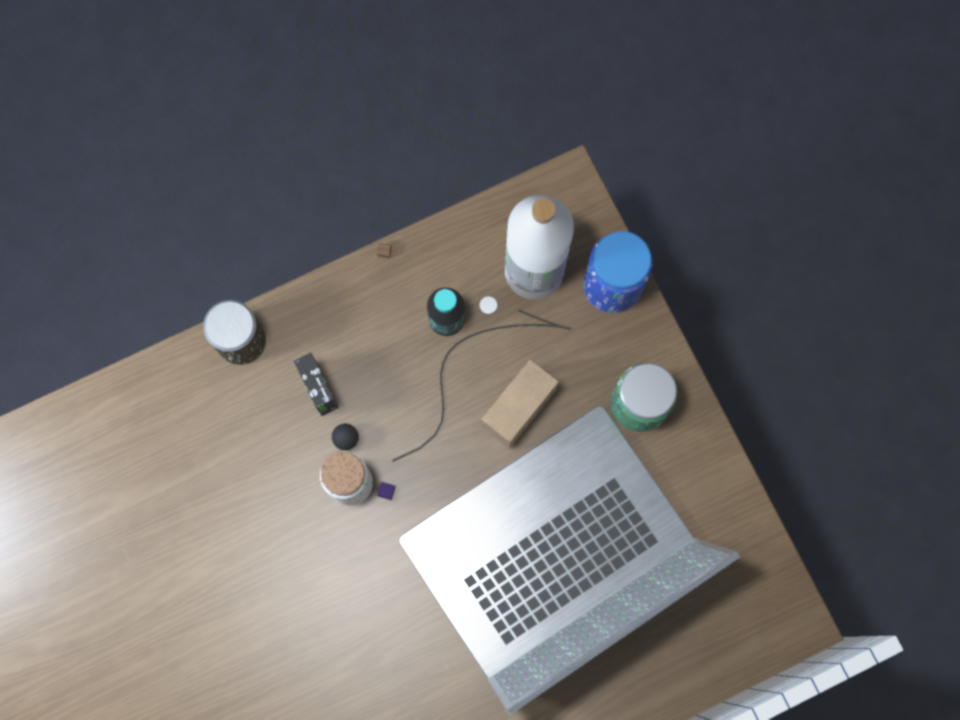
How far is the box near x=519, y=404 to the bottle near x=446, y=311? 17 cm
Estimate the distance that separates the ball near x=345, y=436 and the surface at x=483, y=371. 23 cm
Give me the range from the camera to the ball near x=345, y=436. 208 cm
